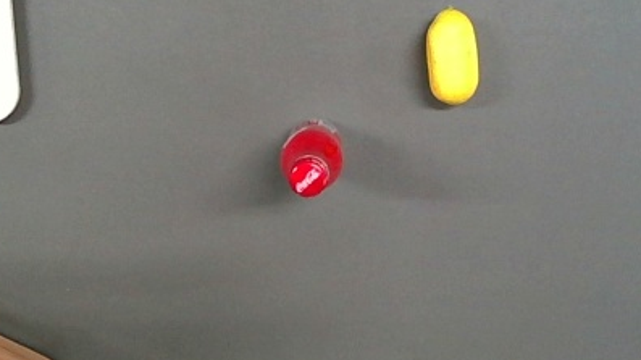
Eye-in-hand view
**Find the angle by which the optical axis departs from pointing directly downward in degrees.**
11°.

